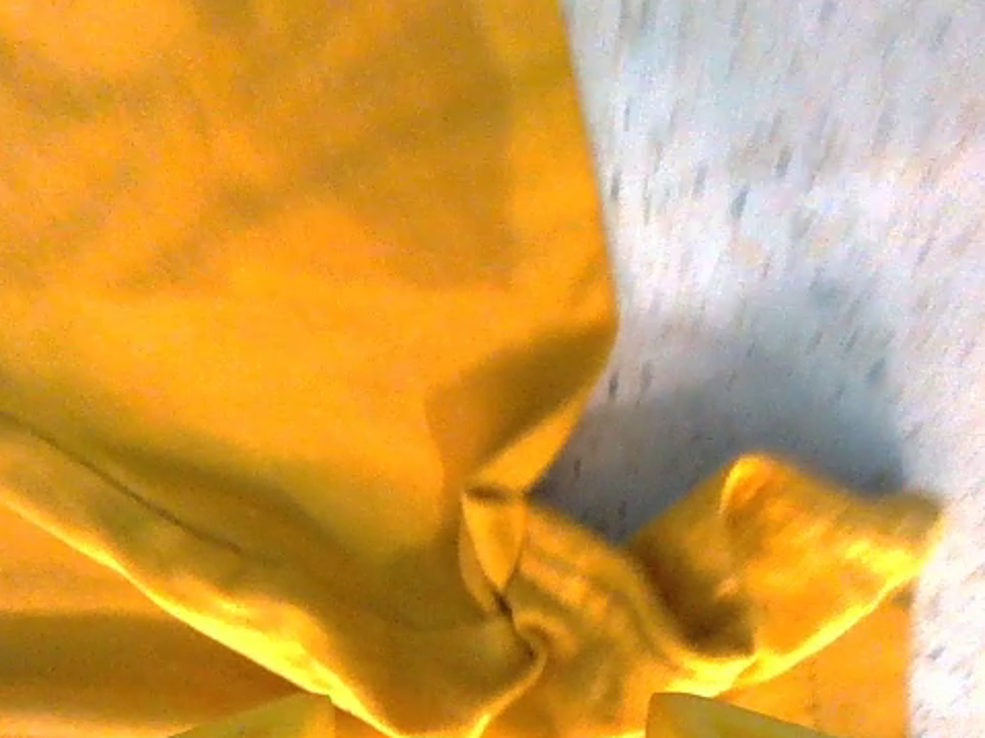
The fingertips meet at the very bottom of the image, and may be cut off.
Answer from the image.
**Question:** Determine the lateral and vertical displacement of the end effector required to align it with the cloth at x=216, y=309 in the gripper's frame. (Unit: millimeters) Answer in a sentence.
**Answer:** The gripper should go 54mm left and 24mm up.

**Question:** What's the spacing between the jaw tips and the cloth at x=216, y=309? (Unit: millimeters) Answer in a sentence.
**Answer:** Distance is 104mm.

